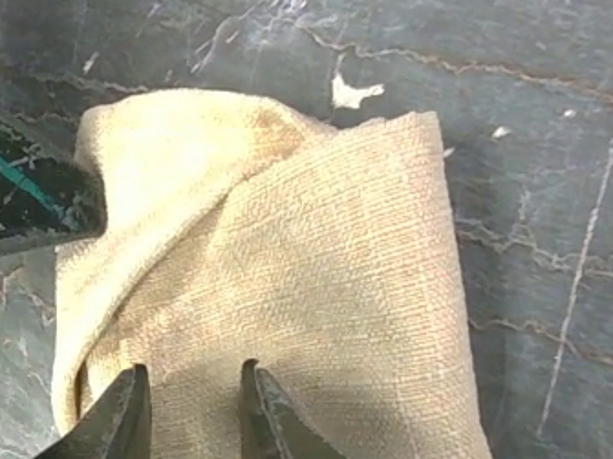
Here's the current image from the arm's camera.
Q1. I'd like the distance from the camera to point x=101, y=368. A rough figure will do.
A1. 0.16 metres

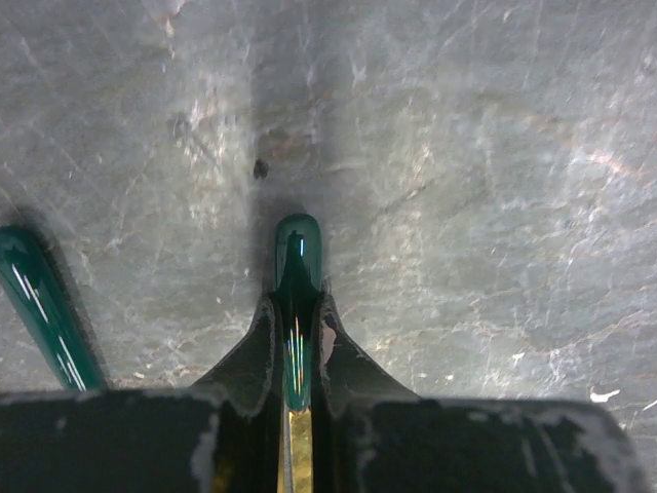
Q2. I'd like the distance from the camera to point x=86, y=347. A rough figure will do.
A2. 0.15 metres

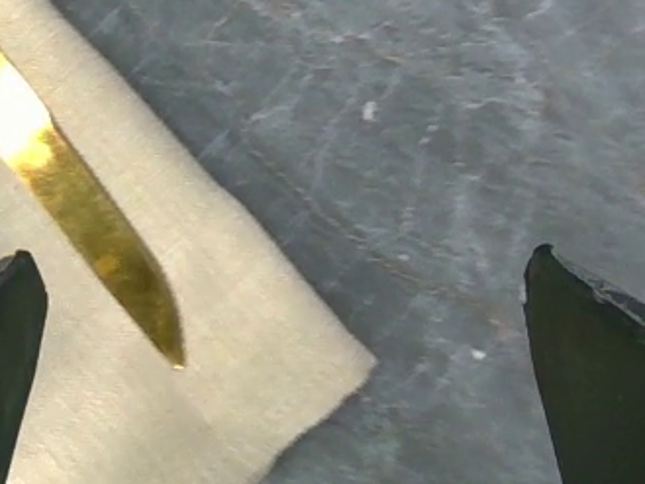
Q3. I'd like the distance from the camera to point x=0, y=128. A rough figure will do.
A3. 0.22 metres

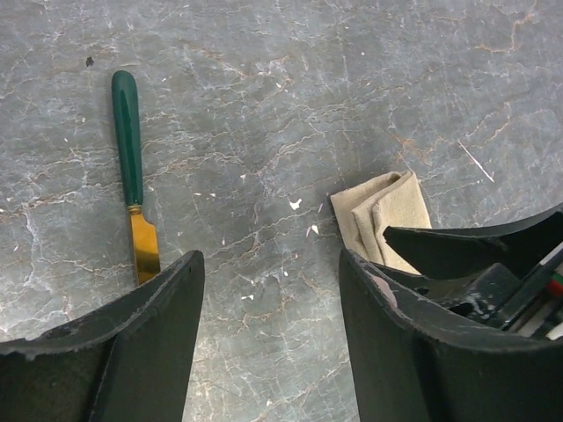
Q4. I'd like the distance from the camera to point x=126, y=52. A rough figure will do.
A4. 0.24 metres

